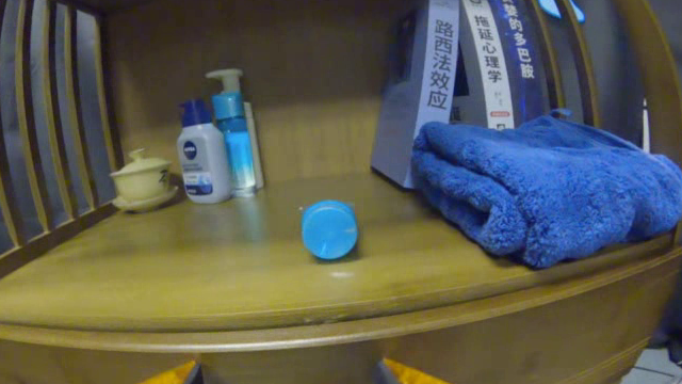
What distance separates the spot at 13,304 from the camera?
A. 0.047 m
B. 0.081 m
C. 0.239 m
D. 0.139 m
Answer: D
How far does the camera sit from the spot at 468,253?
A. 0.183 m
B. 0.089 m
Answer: A
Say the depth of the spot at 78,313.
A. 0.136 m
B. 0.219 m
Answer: A
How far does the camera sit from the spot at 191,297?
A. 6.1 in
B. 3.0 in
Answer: A
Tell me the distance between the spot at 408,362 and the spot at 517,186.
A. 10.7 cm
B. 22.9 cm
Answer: A
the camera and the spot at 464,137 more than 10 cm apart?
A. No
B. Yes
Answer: B
